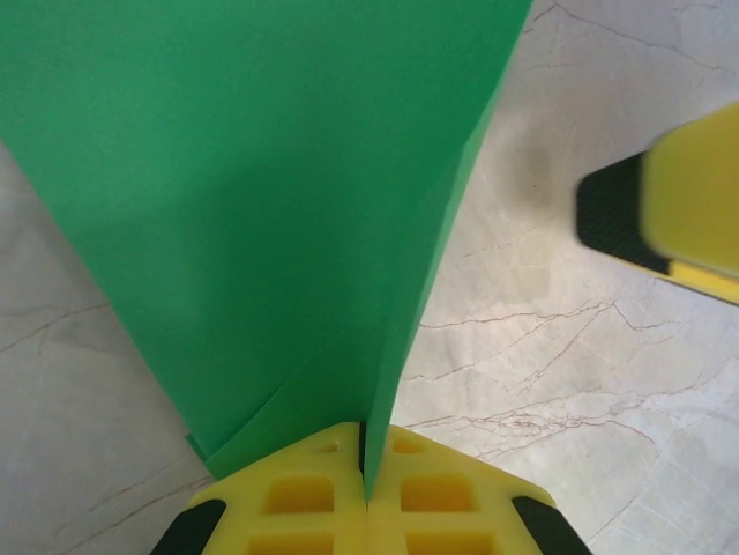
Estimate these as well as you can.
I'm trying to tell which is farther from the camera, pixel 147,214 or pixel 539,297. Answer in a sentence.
Between pixel 147,214 and pixel 539,297, the more distant from the lens is pixel 539,297.
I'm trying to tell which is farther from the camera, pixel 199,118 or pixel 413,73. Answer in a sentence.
Between pixel 199,118 and pixel 413,73, the more distant from the lens is pixel 413,73.
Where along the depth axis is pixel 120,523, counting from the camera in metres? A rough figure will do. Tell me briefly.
The camera's distance to pixel 120,523 comes out to 0.07 m.
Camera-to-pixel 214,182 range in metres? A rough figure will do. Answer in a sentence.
From where the picture was taken, pixel 214,182 is about 0.08 m away.
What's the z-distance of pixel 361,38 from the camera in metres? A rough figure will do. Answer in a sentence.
In this image, the depth of pixel 361,38 is roughly 0.09 m.
